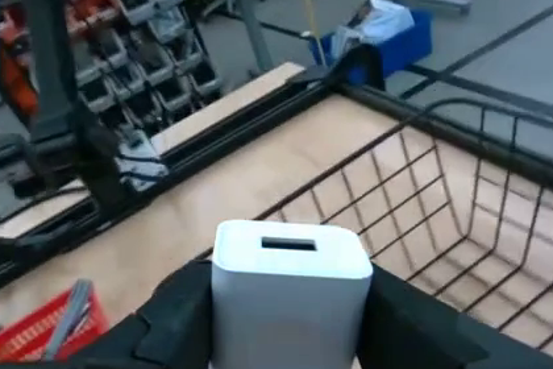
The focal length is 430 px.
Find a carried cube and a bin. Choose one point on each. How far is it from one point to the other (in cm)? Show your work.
Carried cube: pixel (290, 309), depth ~ 8.9 cm
Bin: pixel (499, 215), depth ~ 35.8 cm
Difference in the image plane ~ 21.2 cm
Depth difference = 35.8 - 8.9 = 26.9 cm
Distance = sqrt(difference in the image plane**2 + depth difference**2) = sqrt(21.2**2 + 26.9**2) = 34.2 cm
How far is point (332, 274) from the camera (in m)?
0.086
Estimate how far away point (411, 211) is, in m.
0.424
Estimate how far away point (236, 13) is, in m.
3.802
